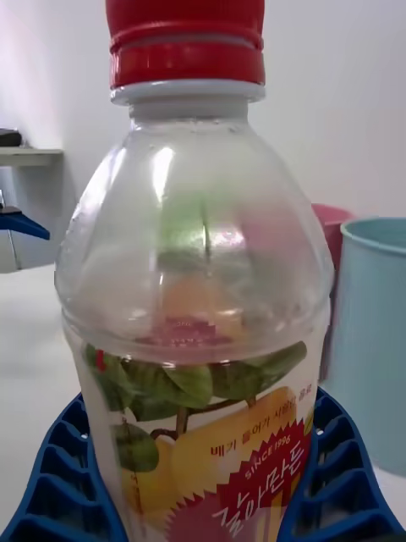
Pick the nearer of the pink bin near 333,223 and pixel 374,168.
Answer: The pink bin near 333,223
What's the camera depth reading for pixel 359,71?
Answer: About 452 millimetres
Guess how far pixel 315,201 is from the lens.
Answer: About 549 millimetres
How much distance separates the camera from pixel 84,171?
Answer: About 1297 millimetres
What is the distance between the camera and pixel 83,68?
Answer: About 1106 millimetres
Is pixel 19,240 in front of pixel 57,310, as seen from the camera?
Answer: No
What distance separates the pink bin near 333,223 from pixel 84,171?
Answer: About 1164 millimetres
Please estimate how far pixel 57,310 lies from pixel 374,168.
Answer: About 609 millimetres
